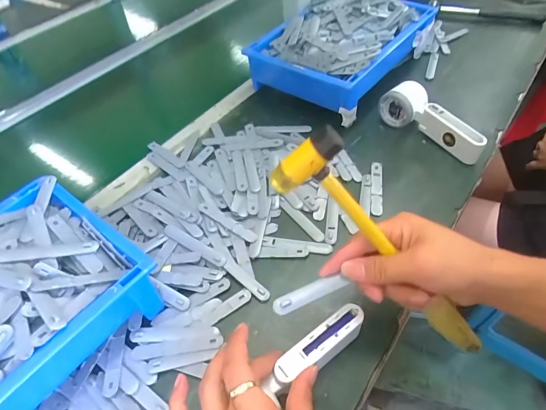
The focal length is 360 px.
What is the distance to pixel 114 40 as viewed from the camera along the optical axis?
105.7 cm

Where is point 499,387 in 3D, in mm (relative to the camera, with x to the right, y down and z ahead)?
(607, 488, 973)

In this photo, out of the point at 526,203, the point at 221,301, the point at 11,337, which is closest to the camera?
the point at 11,337

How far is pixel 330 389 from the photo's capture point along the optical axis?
35.0 cm

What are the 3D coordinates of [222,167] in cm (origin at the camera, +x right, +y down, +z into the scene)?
(-7.6, -5.6, 54.3)

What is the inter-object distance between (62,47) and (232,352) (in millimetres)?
1057

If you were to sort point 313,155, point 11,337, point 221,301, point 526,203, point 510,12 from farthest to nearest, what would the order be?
point 510,12, point 526,203, point 221,301, point 11,337, point 313,155

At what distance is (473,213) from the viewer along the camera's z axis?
28.53 inches

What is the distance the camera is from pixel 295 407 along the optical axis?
0.955 feet

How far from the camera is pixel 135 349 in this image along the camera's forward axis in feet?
1.25

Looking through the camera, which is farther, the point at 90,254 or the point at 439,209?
the point at 439,209

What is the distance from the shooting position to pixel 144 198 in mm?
513

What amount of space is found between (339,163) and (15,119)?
0.66m

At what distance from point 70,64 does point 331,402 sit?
110.3 cm

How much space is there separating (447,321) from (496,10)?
2.709 feet

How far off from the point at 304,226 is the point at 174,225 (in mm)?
168

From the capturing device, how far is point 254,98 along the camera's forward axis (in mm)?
642

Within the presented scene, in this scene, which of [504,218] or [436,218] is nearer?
[436,218]

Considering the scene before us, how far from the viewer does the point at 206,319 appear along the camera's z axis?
15.70 inches

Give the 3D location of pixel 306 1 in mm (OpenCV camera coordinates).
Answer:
(64, -384, 686)

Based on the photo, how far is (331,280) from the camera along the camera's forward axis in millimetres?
320

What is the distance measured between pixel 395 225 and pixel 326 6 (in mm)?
495

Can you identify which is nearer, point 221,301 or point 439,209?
point 221,301
